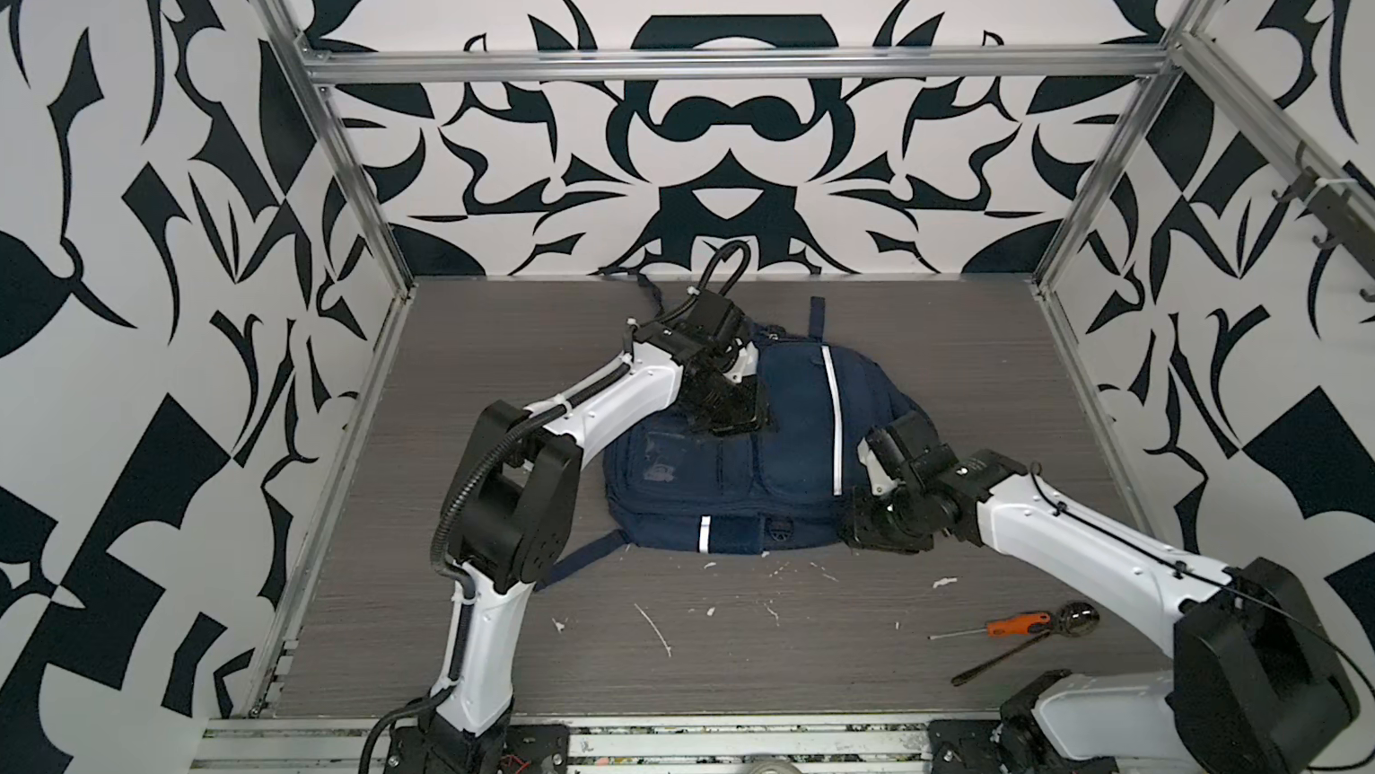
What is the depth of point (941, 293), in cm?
126.4
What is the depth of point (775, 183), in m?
1.149
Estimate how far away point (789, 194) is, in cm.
116.3
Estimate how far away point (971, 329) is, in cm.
121.6
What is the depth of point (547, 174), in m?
1.122
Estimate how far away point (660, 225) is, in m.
1.197
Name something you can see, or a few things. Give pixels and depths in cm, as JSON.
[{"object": "orange handled screwdriver", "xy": [1009, 627], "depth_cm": 84.4}]
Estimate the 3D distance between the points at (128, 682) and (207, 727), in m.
0.162
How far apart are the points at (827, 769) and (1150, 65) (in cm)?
102.6
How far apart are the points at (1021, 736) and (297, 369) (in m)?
1.001
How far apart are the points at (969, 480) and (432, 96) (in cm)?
90.1
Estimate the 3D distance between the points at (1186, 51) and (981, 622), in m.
0.799
